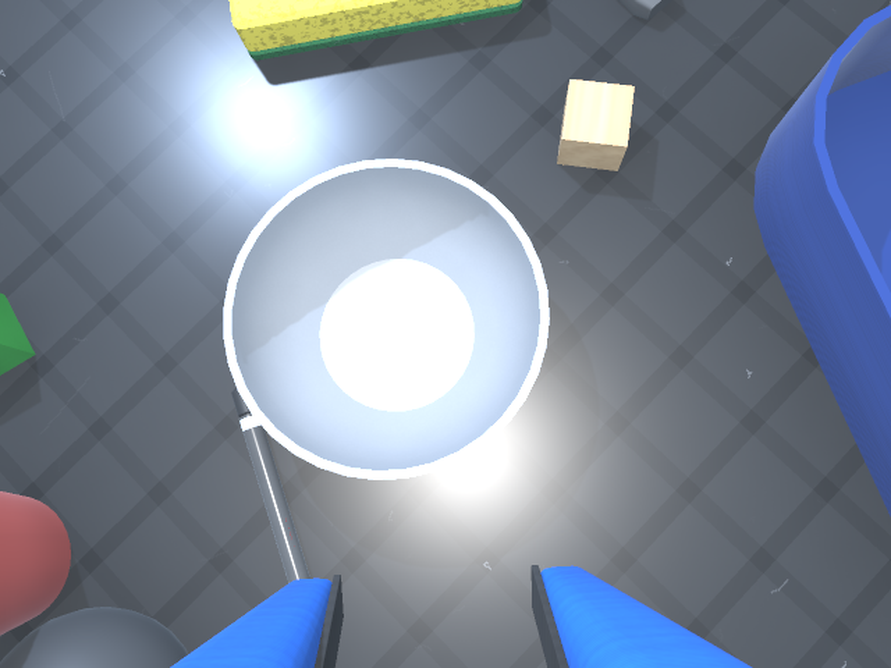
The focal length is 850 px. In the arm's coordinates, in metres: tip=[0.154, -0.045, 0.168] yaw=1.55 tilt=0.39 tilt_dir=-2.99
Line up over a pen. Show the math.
Pen: at (272, 491)
Where the gripper would land: (473, 525)
Error right in the image ~ -0.072 m
Error up in the image ~ 0.015 m
Image right, in the arm's axes = (cos(yaw), sin(yaw)) = (cos(1.55), sin(1.55)) = (0.021, 1.000)
Image up, in the arm's axes = (-sin(yaw), cos(yaw)) = (-1.000, 0.021)
Move = error right * image right + error up * image up = -0.072 * (0.021, 1.000) + 0.015 * (-1.000, 0.021) = (-0.017, -0.072) m
New position = tip + move = (0.154, -0.045) + (-0.017, -0.072) = (0.137, -0.117) m
Distance to move = sqrt((-0.017)**2 + (-0.072)**2) = 0.074 m
Already lined up (within 0.02 m)? 0.074 >= 0.02, so no
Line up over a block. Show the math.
Block: at (595, 124)
Where the gripper would land: (473, 525)
Error right in the image ~ 0.051 m
Error up in the image ~ 0.142 m
Image right, in the arm's axes = (cos(yaw), sin(yaw)) = (cos(1.55), sin(1.55)) = (0.021, 1.000)
Image up, in the arm's axes = (-sin(yaw), cos(yaw)) = (-1.000, 0.021)
Move = error right * image right + error up * image up = 0.051 * (0.021, 1.000) + 0.142 * (-1.000, 0.021) = (-0.141, 0.054) m
New position = tip + move = (0.154, -0.045) + (-0.141, 0.054) = (0.013, 0.009) m
Distance to move = sqrt((-0.141)**2 + 0.054**2) = 0.151 m
Already lined up (within 0.02 m)? 0.151 >= 0.02, so no
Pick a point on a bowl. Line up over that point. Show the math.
Bowl: at (386, 319)
Where the gripper would land: (473, 525)
Error right in the image ~ -0.030 m
Error up in the image ~ 0.077 m
Image right, in the arm's axes = (cos(yaw), sin(yaw)) = (cos(1.55), sin(1.55)) = (0.021, 1.000)
Image up, in the arm's axes = (-sin(yaw), cos(yaw)) = (-1.000, 0.021)
Move = error right * image right + error up * image up = -0.030 * (0.021, 1.000) + 0.077 * (-1.000, 0.021) = (-0.078, -0.028) m
New position = tip + move = (0.154, -0.045) + (-0.078, -0.028) = (0.076, -0.073) m
Distance to move = sqrt((-0.078)**2 + (-0.028)**2) = 0.083 m
Already lined up (within 0.02 m)? 0.083 >= 0.02, so no
